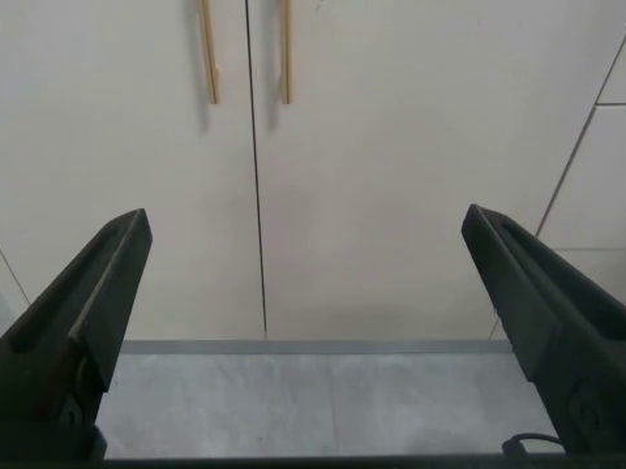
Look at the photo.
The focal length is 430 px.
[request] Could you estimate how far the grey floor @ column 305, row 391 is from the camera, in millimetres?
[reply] about 797 millimetres
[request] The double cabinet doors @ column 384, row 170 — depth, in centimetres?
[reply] about 56.1 centimetres
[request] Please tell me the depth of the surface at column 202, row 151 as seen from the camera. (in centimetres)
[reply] about 52.6 centimetres
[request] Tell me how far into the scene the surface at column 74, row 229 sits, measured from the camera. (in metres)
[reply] about 0.585 metres
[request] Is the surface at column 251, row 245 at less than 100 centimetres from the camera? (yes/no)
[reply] yes
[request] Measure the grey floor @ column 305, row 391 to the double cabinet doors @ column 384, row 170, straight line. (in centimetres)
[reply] about 46.0 centimetres
